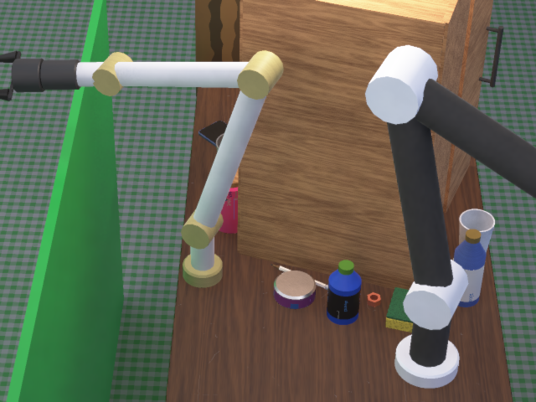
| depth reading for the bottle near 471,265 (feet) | 9 |
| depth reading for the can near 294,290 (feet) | 9 |
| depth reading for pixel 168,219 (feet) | 14 |
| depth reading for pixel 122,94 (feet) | 16 |
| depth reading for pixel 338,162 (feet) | 9 |
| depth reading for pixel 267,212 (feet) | 9 |
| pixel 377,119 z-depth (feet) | 9 |
